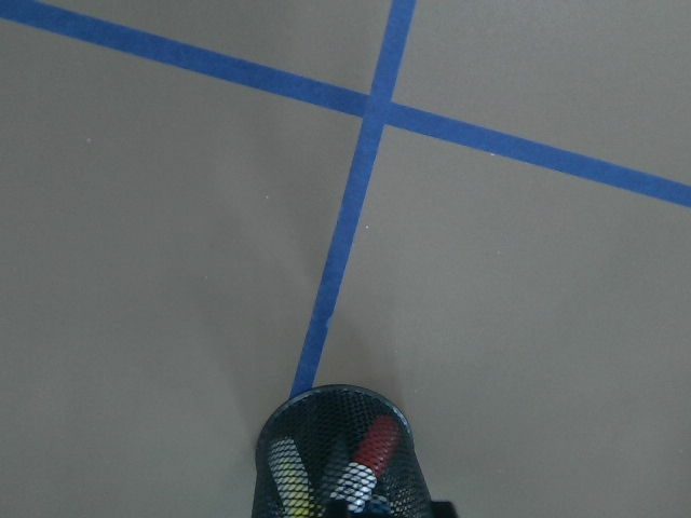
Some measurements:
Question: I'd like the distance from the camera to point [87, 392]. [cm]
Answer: Approximately 31.1 centimetres.

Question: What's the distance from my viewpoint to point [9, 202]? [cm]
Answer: Point [9, 202] sits about 28.2 centimetres away.

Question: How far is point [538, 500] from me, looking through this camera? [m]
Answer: That's 0.354 metres.

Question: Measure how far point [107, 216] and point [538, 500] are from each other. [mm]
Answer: I get 344 millimetres.

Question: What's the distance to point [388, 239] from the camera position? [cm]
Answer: Point [388, 239] sits about 30.2 centimetres away.

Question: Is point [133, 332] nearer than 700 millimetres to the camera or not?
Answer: Yes

